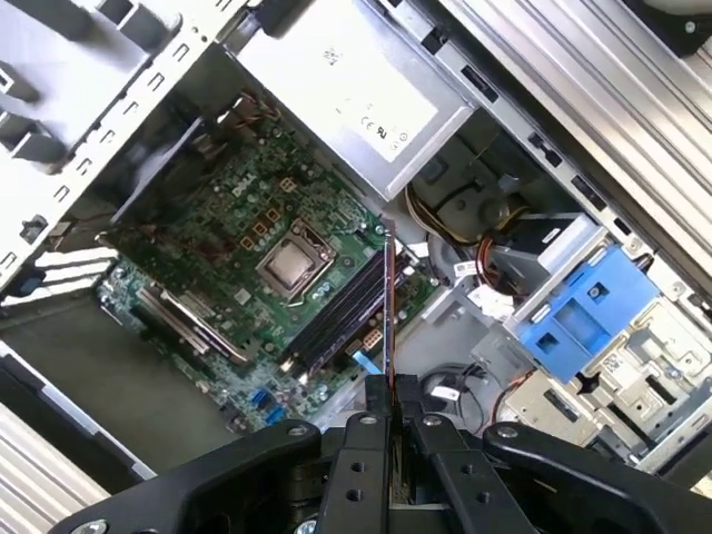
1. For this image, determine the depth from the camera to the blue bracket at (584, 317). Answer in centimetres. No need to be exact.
27
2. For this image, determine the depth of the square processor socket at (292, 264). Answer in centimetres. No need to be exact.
42
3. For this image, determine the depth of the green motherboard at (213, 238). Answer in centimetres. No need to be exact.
42
